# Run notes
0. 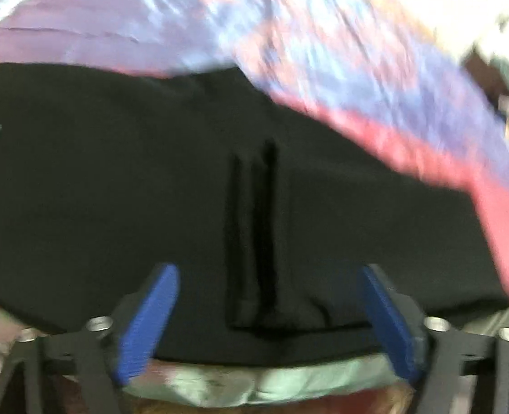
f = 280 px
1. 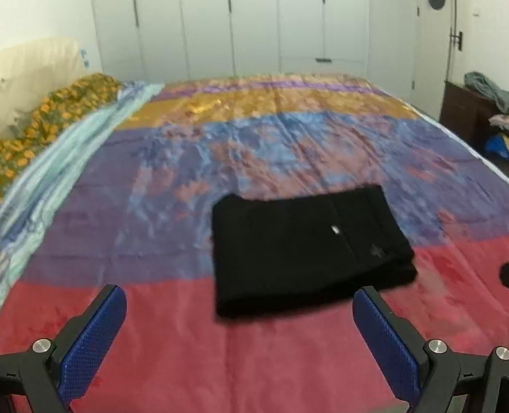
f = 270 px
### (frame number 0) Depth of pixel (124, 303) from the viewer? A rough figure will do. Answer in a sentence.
The distance between the lens and pixel (124, 303) is 8 cm.

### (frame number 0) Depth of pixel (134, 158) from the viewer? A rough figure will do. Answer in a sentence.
By my estimate, pixel (134, 158) is 18 cm from the camera.

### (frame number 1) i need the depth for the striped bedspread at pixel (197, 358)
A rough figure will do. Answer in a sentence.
Relative to the camera, the striped bedspread at pixel (197, 358) sits at a depth of 29 cm.

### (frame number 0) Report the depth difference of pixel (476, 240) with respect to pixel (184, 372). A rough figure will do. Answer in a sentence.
Subtracting the depth of pixel (184, 372) from that of pixel (476, 240) gives 12 cm.

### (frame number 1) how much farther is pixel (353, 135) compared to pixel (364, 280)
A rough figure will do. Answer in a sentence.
The offset in depth of pixel (353, 135) relative to pixel (364, 280) is 41 cm.

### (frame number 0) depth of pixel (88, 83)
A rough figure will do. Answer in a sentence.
The camera sees pixel (88, 83) at a depth of 20 cm.

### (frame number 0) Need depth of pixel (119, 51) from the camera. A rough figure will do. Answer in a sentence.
By my estimate, pixel (119, 51) is 25 cm from the camera.

